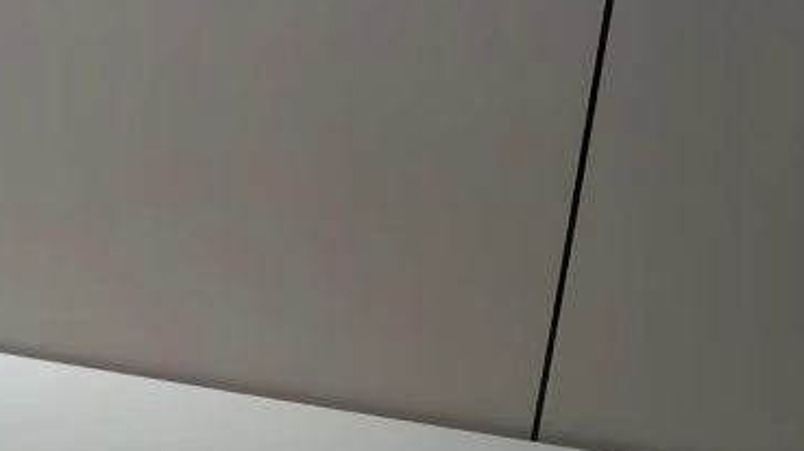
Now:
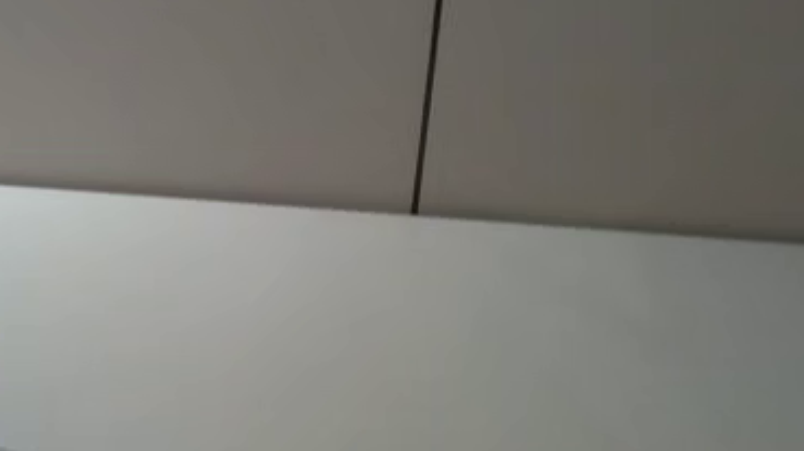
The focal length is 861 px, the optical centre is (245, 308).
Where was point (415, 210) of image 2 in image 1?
[534, 436]
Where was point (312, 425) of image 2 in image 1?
out of view
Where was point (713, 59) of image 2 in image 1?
out of view
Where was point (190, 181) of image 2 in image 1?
[314, 388]
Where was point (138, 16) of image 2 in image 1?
[280, 237]
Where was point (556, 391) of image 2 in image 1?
out of view
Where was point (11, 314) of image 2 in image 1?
out of view
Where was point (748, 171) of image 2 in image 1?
out of view
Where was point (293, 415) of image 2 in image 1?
out of view
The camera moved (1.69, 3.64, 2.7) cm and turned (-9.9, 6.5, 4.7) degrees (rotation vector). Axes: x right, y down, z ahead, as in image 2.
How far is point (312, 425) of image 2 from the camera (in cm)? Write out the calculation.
Match in image 1: out of view, so can't triangulate
Estimated depth ≈ 39.3 cm
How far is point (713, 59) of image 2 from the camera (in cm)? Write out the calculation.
Match in image 1: out of view, so can't triangulate
Estimated depth ≈ 48.4 cm
